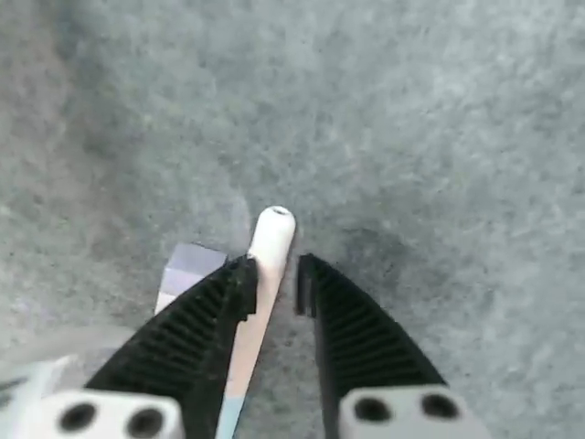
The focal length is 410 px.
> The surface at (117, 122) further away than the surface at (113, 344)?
no
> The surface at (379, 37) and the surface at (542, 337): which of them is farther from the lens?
the surface at (542, 337)
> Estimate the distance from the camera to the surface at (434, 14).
approximately 97 mm
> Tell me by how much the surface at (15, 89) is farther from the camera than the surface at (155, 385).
approximately 27 mm
